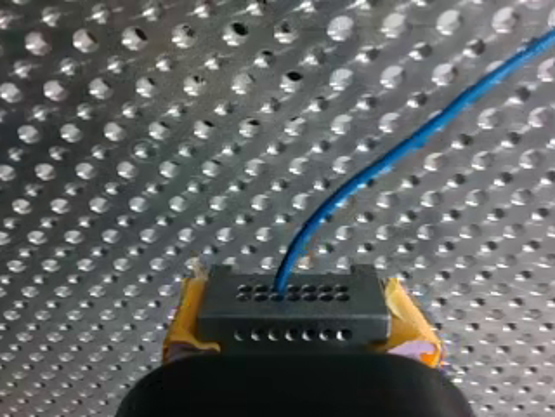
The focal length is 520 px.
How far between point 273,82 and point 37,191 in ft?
0.434

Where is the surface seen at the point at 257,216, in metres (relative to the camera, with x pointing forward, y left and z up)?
(0.257, 0.010, -0.004)

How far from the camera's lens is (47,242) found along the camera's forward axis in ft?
0.909

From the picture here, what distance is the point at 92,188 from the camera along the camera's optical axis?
0.832 feet

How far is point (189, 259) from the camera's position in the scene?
27.8 centimetres

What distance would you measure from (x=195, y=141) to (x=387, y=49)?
0.297 feet

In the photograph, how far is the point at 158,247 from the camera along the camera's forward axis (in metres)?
0.274

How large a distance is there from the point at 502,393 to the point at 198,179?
0.238 meters

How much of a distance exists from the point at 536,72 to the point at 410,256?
10.4cm

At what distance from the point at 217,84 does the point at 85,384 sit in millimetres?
244

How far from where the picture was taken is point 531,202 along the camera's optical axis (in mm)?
241

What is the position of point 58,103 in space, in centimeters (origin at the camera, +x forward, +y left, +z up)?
(22.8, 9.4, 4.5)

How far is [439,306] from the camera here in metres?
0.286

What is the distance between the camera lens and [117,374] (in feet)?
1.134

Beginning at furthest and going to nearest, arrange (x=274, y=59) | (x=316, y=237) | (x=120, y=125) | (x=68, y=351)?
(x=68, y=351), (x=316, y=237), (x=120, y=125), (x=274, y=59)

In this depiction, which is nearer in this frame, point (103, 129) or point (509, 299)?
point (103, 129)

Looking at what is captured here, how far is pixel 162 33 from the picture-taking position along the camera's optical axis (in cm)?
20.6

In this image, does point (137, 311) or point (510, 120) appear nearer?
point (510, 120)

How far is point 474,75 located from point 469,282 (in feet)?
0.377

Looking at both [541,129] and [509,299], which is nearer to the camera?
[541,129]

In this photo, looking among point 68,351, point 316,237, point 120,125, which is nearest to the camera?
point 120,125

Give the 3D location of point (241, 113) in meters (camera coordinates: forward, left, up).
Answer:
(0.224, 0.015, 0.040)

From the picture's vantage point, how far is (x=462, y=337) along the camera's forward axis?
0.300 m
